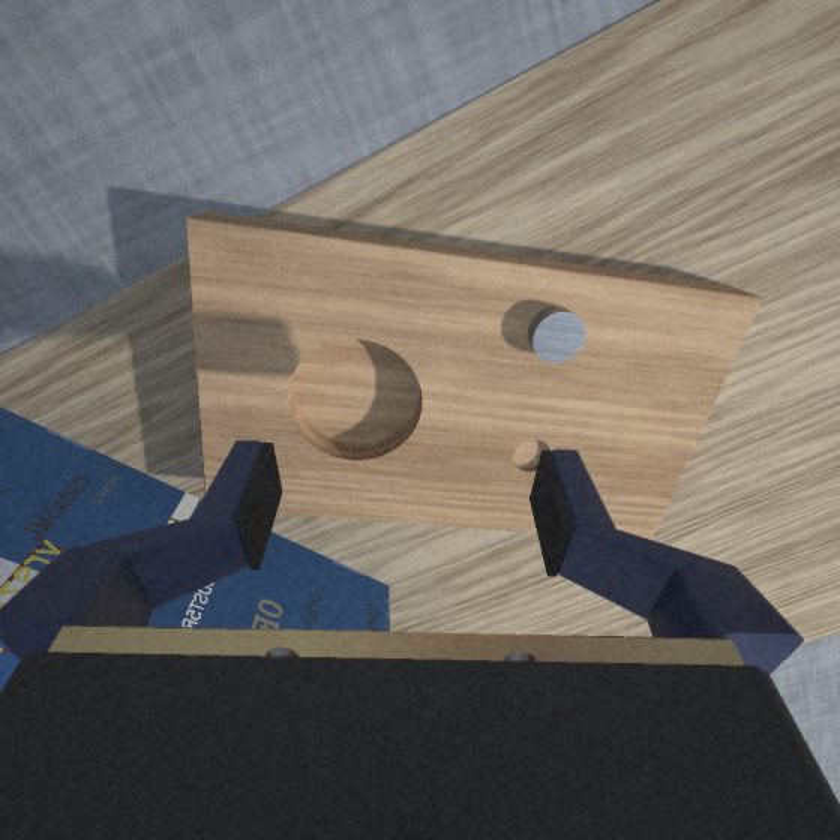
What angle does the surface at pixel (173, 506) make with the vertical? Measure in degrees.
Approx. 0 degrees.

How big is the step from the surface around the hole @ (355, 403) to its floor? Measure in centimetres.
Approx. 1 cm.

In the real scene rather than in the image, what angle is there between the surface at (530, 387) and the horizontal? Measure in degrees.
Approx. 0 degrees.

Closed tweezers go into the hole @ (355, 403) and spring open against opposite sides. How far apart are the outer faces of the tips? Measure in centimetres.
Approx. 4 cm.

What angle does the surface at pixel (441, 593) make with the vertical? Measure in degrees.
Approx. 90 degrees.

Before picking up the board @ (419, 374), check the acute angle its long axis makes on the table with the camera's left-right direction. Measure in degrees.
Approx. 8 degrees.

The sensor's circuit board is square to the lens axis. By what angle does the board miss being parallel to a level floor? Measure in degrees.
Approx. 28 degrees.

